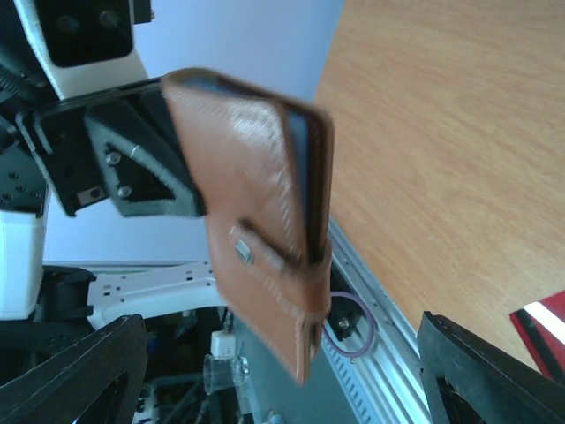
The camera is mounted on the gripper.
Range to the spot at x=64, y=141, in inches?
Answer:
7.0 inches
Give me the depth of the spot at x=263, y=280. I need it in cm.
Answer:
12.5 centimetres
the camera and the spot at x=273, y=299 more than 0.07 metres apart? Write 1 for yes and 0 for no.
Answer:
1
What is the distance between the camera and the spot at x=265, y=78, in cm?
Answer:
65.6 centimetres
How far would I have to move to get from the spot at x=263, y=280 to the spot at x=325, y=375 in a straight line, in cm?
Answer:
48.8 centimetres
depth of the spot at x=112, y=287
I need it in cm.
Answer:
44.4 centimetres
